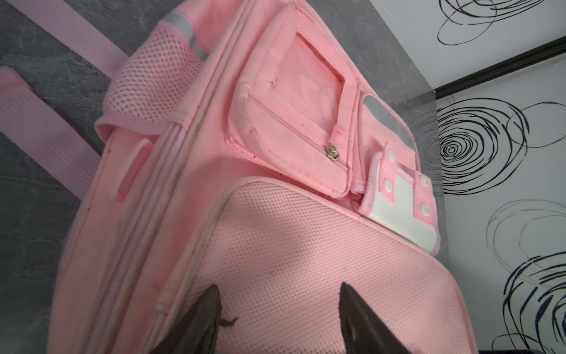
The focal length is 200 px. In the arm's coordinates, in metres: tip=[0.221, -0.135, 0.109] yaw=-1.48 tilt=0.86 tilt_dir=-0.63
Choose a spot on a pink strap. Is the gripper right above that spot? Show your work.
Pink strap: pixel (75, 170)
Spot straight below the gripper: (267, 288)
Error right in the image ≈ -0.090 m
Error up in the image ≈ 0.062 m
Image right, in the arm's axes = (cos(yaw), sin(yaw)) = (cos(-1.48), sin(-1.48)) = (0.091, -0.996)
Image up, in the arm's axes = (-sin(yaw), cos(yaw)) = (0.996, 0.091)
Move = error right × image right + error up × image up = -0.090 × (0.091, -0.996) + 0.062 × (0.996, 0.091) = (0.054, 0.095) m
New position = tip + move = (0.221, -0.135) + (0.054, 0.095) = (0.275, -0.040) m
Length of the move = √(0.054² + 0.095²) = 0.109 m
Lined up (within 0.02 m)? 0.109 ≥ 0.02, so no
